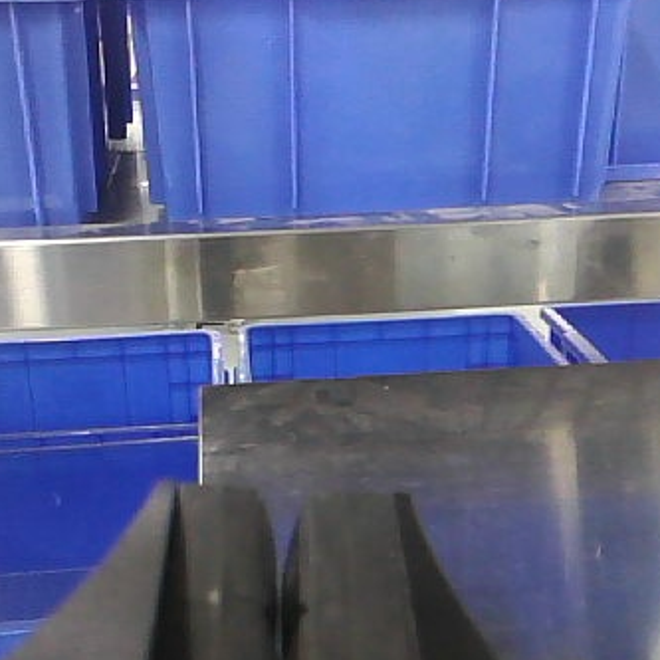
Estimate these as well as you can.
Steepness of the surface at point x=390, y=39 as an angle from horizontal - 86°
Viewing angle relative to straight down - 69°
